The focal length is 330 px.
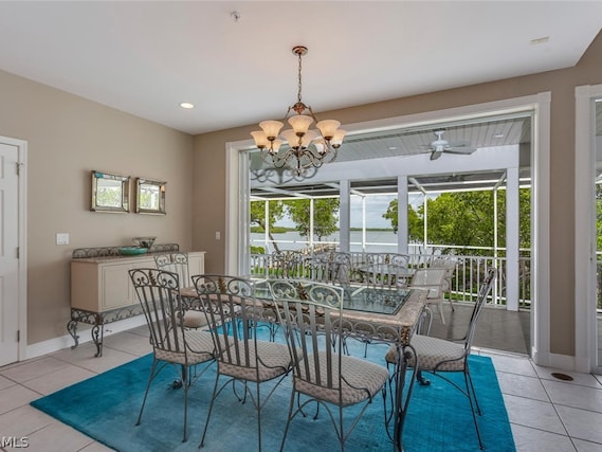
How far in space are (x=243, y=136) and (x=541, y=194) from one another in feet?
12.1

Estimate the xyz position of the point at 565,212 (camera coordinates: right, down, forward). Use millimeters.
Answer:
(2490, -131, 3186)

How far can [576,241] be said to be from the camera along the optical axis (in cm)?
313

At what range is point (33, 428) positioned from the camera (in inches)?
84.8

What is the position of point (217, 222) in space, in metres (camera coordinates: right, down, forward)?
(-1.30, -0.05, 5.05)

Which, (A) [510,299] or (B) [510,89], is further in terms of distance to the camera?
(A) [510,299]

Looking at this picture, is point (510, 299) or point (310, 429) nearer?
point (310, 429)

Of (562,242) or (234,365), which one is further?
(562,242)

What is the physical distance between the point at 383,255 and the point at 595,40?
114 inches

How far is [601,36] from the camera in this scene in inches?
119

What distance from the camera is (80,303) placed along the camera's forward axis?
3523mm

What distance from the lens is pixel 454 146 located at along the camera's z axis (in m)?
5.27

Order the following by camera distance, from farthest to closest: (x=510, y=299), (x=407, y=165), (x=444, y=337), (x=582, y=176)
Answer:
(x=407, y=165), (x=510, y=299), (x=444, y=337), (x=582, y=176)

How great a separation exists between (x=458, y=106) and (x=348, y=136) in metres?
1.31

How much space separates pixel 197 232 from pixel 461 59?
4.13 meters

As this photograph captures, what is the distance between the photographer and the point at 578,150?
313cm

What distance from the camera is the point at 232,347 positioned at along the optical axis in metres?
2.26

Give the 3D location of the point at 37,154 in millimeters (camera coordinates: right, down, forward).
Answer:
(-2766, -755, 3381)

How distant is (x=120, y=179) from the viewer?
4.16 meters

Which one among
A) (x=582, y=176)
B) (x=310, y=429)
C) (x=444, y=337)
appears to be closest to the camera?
(x=310, y=429)

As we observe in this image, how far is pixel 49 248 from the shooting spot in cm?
348

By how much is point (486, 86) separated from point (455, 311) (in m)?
3.40

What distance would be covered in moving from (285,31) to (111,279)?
3.01 metres
